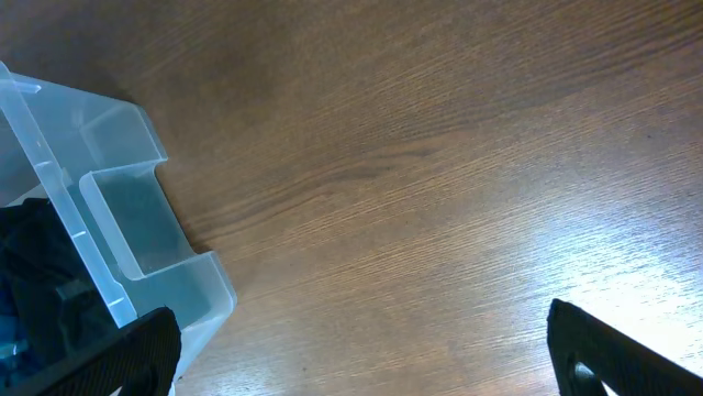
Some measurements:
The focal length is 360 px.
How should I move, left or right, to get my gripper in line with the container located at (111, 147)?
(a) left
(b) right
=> a
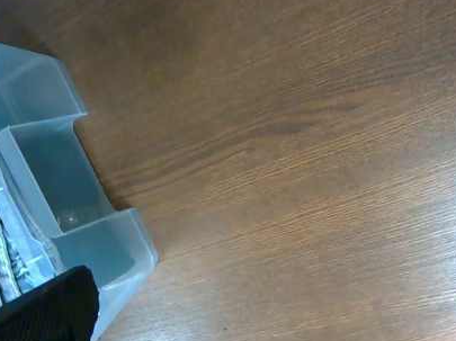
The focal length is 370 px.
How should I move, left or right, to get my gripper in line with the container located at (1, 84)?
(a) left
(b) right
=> a
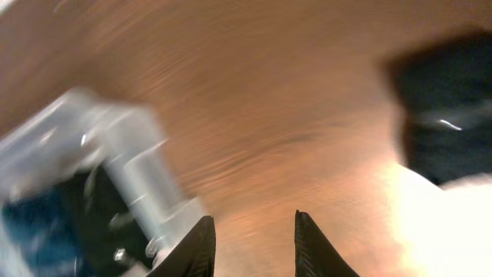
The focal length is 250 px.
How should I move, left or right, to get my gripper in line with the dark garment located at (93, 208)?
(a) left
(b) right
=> a
